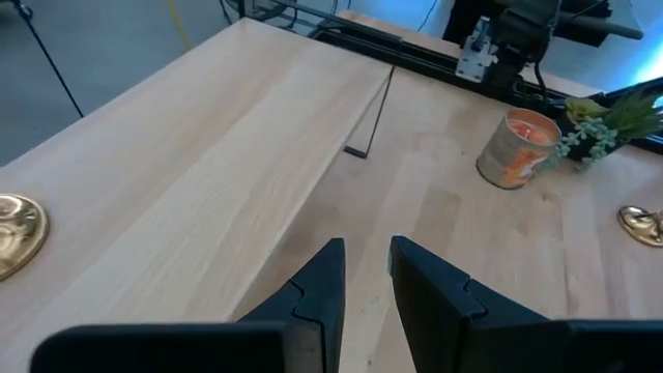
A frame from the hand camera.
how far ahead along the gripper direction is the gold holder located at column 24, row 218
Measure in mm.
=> About 88mm.
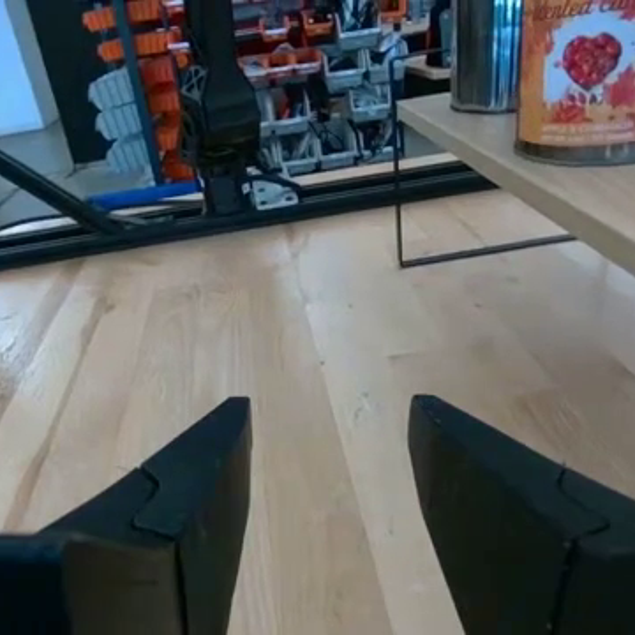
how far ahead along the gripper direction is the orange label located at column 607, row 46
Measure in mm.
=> About 166mm.
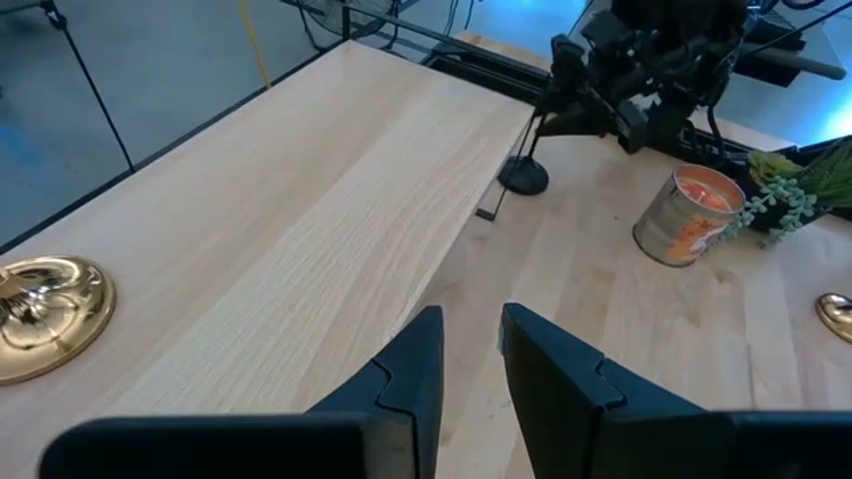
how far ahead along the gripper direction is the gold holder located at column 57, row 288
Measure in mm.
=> About 84mm.
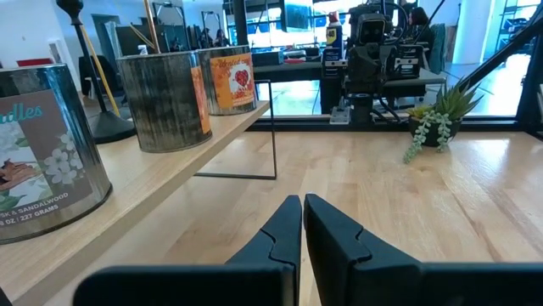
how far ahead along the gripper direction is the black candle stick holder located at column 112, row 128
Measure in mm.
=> About 214mm.
